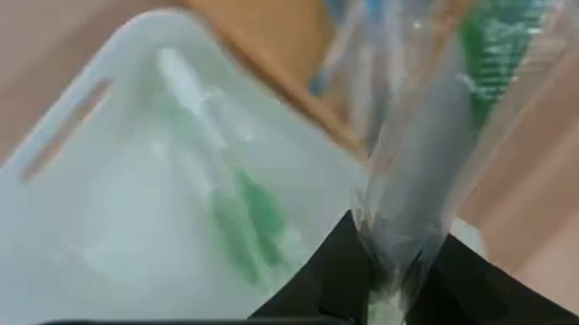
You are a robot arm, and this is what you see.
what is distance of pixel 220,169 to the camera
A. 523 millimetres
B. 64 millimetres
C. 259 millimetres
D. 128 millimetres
C.
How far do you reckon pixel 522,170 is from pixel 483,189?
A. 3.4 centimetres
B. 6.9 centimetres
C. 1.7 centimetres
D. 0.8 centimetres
A.
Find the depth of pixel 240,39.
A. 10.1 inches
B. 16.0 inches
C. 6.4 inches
A.
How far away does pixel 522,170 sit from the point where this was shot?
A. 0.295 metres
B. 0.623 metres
A.
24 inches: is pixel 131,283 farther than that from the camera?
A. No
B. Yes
A.
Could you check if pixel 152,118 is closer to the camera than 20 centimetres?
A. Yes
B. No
B.
